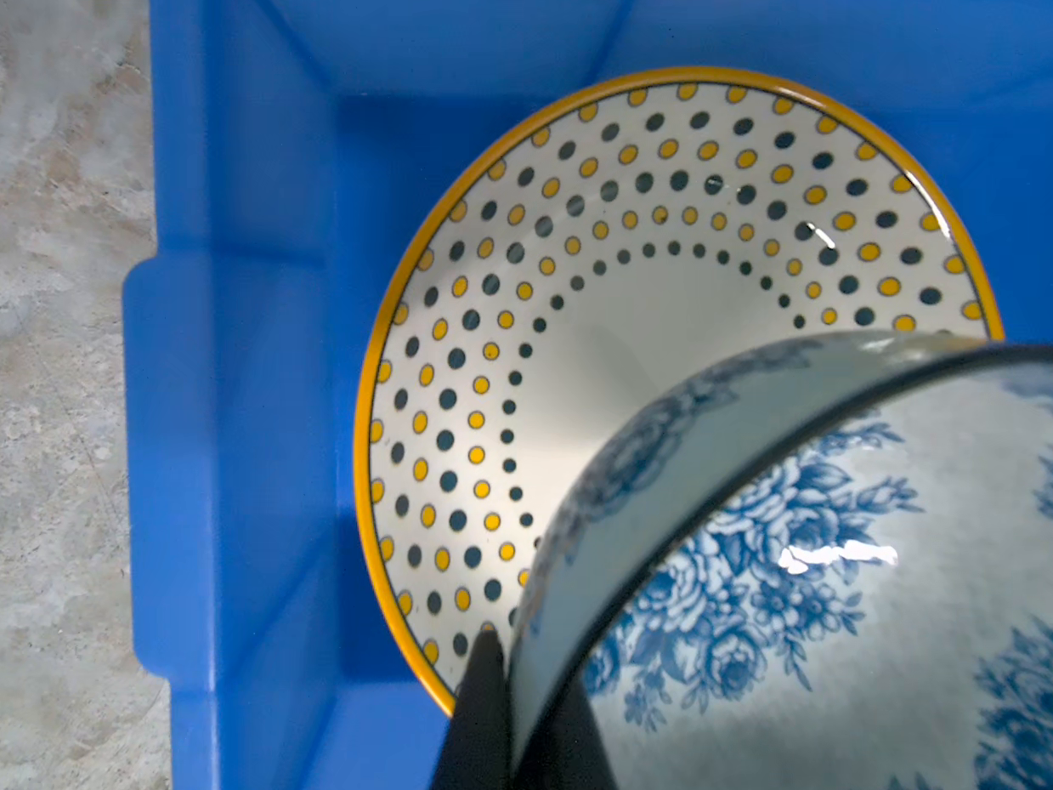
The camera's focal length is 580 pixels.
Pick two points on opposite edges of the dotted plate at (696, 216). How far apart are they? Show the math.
Physical span: about 18.4 cm
Edges: (358, 503), (893, 141)
Span in pixels = sqrt((893 - 358)^2 + (503 - 141)^2) = 646 px
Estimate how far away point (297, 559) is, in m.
0.181
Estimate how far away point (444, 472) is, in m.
0.180
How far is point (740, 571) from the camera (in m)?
0.132
